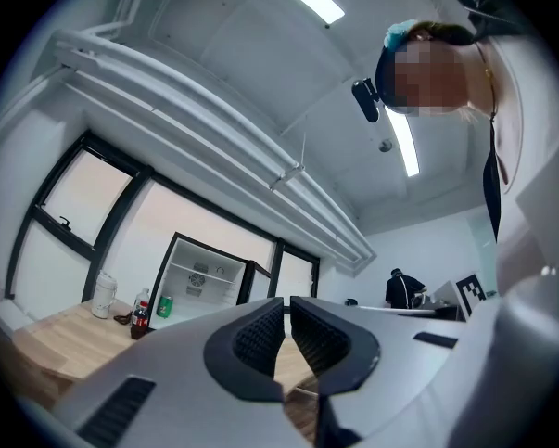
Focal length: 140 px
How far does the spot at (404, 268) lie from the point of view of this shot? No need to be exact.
around 1.96 m
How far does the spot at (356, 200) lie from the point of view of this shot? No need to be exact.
around 3.01 m
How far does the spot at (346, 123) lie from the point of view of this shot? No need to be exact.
around 1.68 m
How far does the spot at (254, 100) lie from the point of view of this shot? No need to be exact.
around 1.61 m
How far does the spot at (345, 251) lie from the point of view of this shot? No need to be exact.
around 2.50 m
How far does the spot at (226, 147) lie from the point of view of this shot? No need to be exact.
around 1.03 m
